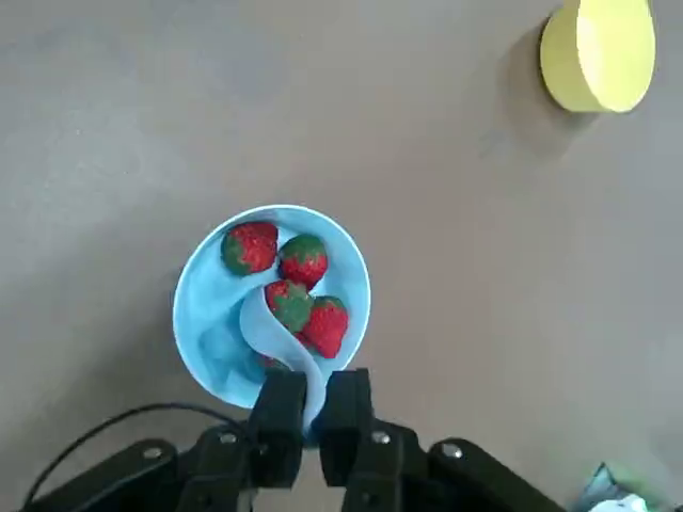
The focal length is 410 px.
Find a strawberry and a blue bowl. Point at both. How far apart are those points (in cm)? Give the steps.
Strawberry: at (289, 304), depth ~ 24.5 cm
Blue bowl: at (204, 309), depth ~ 25.2 cm
Gap in the image plane ~ 5.3 cm
Depth gap = 25.2 - 24.5 = 0.7 cm
Total distance = sqrt(gap in the image plane**2 + depth gap**2) = sqrt(5.3**2 + 0.7**2) = 5.3 cm
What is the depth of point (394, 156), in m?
0.321
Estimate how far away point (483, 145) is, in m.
0.364
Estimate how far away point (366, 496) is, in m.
0.083
